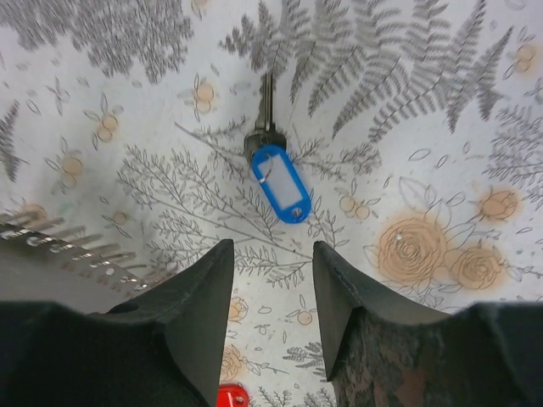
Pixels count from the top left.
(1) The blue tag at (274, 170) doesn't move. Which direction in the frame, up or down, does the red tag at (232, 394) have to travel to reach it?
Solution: up
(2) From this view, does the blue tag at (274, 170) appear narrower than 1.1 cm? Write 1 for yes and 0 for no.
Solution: 0
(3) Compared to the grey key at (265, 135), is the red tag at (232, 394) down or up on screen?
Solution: down
